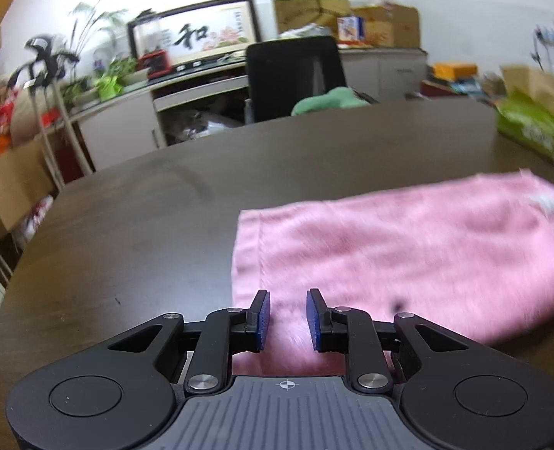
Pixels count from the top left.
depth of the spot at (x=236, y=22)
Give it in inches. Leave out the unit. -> 62.8
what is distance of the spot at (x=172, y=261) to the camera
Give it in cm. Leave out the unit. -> 23.5
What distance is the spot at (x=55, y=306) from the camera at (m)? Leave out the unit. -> 0.203
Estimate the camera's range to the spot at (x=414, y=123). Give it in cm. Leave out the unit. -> 43.0
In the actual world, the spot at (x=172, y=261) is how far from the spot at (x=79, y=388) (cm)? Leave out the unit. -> 19.0
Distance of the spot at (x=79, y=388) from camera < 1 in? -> No.
